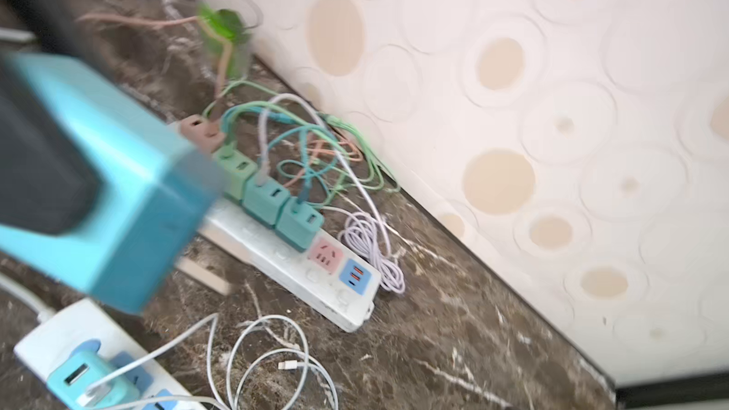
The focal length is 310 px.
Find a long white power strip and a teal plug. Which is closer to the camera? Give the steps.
Long white power strip: at (81, 328), depth ≈ 23.1 cm
Teal plug: at (298, 225), depth ≈ 31.2 cm
Compare the depths: 23.1 < 31.2
Closer to the camera: long white power strip
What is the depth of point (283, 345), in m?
0.319
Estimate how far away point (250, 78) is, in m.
0.493
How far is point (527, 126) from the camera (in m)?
0.422
